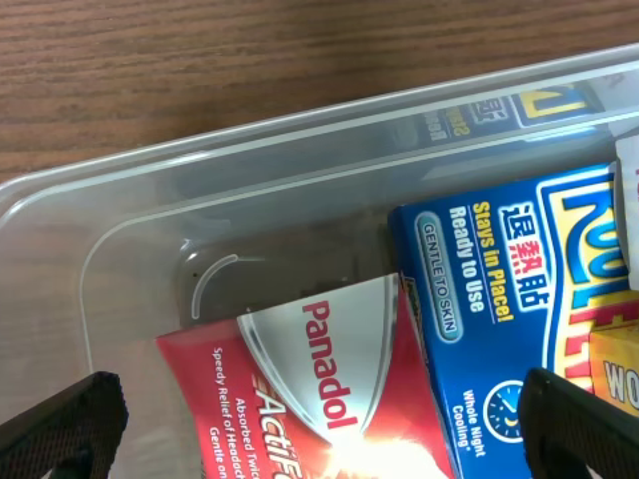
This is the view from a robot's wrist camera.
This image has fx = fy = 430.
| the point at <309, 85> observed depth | 189 mm |
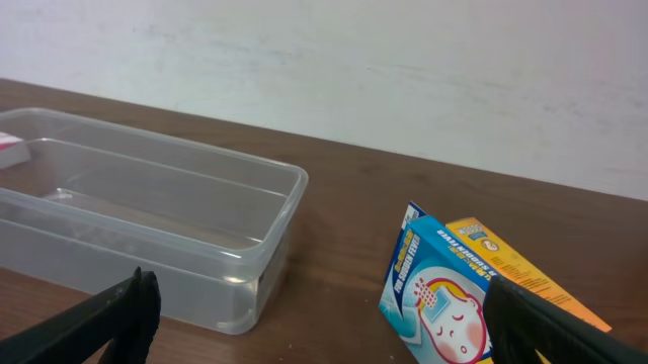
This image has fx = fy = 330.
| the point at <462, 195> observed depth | 509 mm |
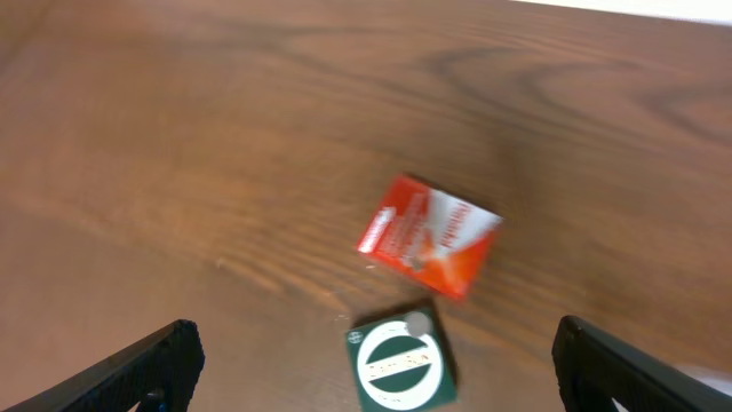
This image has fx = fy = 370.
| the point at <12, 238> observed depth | 368 mm |
